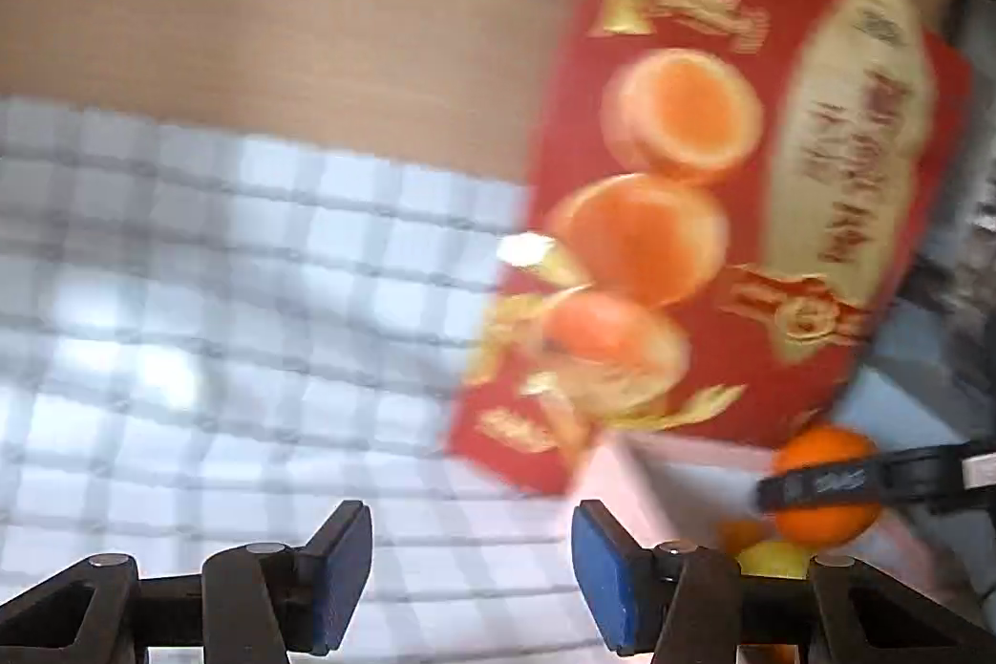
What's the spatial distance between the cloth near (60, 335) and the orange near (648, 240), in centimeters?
It's about 31.2 cm.
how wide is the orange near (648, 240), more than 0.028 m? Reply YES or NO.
YES.
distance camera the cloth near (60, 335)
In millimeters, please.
I'd say 322 mm.
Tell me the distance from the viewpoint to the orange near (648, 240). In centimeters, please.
Roughly 37.2 cm.
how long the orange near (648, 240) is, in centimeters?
9.6 cm, roughly.
